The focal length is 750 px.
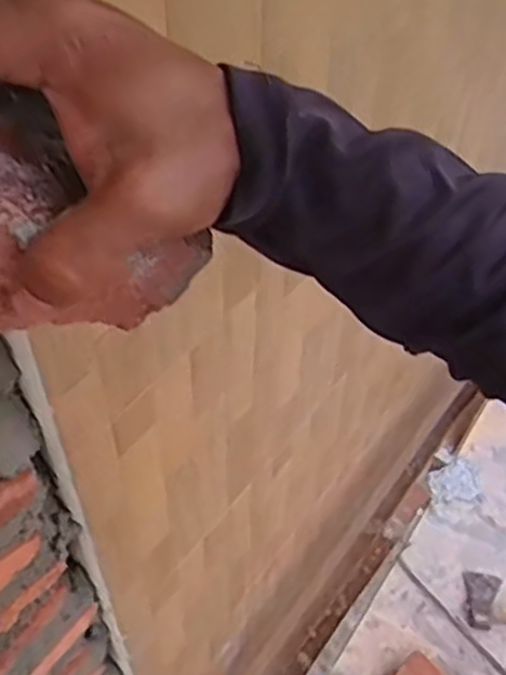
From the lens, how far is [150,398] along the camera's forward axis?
711mm

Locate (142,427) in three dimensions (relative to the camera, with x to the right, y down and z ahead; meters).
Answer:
(-0.103, 0.083, 0.724)

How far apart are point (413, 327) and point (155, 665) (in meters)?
0.933

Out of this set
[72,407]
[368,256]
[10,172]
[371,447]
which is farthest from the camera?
[371,447]

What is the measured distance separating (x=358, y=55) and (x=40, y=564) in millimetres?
549

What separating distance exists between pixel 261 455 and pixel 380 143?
0.825 metres

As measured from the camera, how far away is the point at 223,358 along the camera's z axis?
0.784 meters

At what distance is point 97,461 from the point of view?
2.226 feet

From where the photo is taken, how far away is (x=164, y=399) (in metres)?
0.734

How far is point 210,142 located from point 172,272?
6.4 centimetres

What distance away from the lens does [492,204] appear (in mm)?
291

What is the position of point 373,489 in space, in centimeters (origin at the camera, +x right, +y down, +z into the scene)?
(30.8, 38.3, 192.8)

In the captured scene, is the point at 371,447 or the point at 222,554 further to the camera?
the point at 371,447

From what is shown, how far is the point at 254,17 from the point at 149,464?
0.448m

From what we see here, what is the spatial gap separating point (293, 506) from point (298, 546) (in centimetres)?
14.3

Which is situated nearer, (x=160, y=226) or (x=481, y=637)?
(x=160, y=226)

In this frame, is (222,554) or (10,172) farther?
(222,554)

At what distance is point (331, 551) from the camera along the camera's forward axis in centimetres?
198.8

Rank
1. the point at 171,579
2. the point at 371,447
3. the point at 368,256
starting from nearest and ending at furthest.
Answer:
the point at 368,256
the point at 171,579
the point at 371,447

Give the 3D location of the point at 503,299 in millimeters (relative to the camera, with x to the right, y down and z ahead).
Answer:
(100, -15, 293)

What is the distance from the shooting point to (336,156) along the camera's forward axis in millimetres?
255

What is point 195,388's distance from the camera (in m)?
0.772

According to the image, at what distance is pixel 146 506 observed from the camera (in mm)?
816
